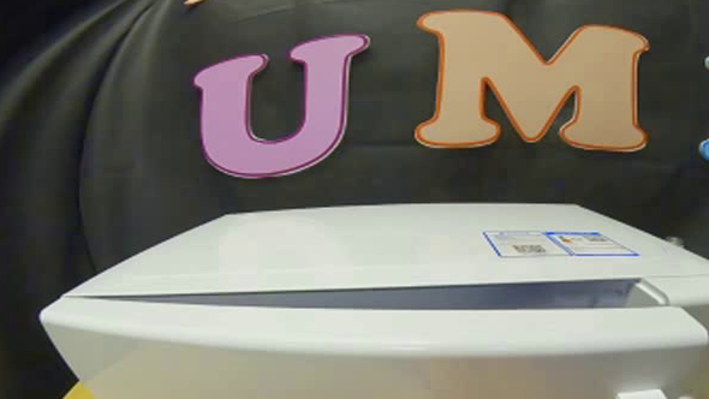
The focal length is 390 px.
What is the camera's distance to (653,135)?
463mm

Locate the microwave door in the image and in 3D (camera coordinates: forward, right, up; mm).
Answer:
[368,393], at (126, 1, -80)

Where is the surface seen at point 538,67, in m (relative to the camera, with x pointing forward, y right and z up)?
(0.503, 0.248, 0.240)

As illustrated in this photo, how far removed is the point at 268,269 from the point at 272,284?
0.066 feet

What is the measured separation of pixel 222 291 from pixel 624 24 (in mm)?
672

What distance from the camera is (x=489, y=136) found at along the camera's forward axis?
53.7 centimetres

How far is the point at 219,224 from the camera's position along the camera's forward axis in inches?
13.45

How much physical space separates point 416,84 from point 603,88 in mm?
284

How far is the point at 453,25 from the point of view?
0.517 m

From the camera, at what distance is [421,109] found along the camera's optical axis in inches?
21.72

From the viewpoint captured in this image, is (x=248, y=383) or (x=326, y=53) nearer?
(x=248, y=383)

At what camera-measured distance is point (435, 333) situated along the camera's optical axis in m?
0.122

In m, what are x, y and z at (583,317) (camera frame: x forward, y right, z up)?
(0.116, 0.084, -0.048)

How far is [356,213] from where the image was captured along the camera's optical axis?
0.326 metres

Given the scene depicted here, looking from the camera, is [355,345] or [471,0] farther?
[471,0]

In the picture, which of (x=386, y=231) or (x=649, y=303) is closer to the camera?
(x=649, y=303)

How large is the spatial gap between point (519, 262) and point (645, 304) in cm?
6.8

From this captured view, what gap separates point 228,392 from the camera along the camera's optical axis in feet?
0.469

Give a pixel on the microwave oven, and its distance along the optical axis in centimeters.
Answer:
(392, 248), 21.3 centimeters
